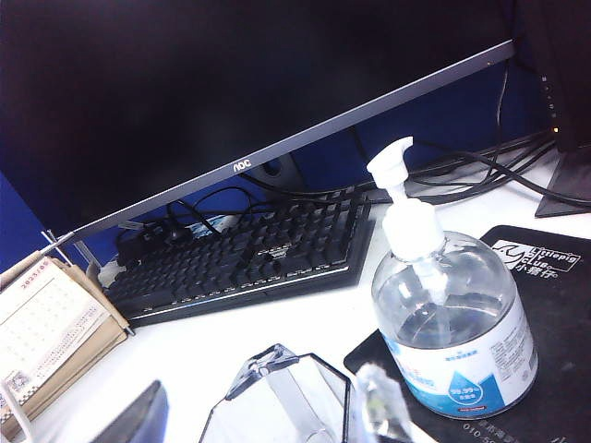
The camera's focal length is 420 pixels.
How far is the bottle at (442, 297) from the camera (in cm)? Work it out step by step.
Physical span: about 16.5 cm
Edges: (373, 158), (500, 412)
Apparent span = sqrt((500 - 373)^2 + (412 - 158)^2) = 284 px
Depth = focal length * physical span / apparent span = 420 * 16.5 / 284 = 24.4 cm
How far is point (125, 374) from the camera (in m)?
0.485
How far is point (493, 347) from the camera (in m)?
0.230
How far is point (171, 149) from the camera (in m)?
0.504
